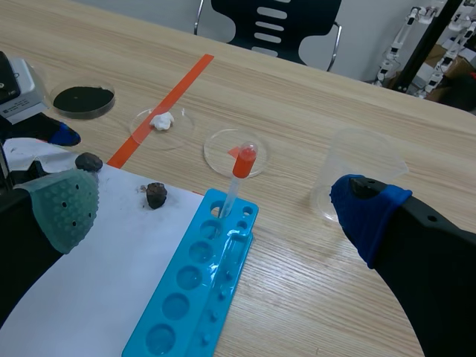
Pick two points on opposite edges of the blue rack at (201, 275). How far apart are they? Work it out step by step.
Actual size ≈ 5.7 cm
Opposite edges: (167, 269), (230, 302)
Size in pixels = √((230 − 167)² + (302 − 269)²) = 71 px
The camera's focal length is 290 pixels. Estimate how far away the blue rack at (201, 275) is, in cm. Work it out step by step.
Distance = focal length × actual size / size in pixels = 290 × 5.7 / 71 = 23.3 cm
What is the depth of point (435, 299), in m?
0.071
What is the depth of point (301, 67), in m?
0.583
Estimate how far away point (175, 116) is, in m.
0.441
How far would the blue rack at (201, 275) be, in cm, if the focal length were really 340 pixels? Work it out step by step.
Distance = focal length × actual size / size in pixels = 340 × 5.7 / 71 = 27.3 cm
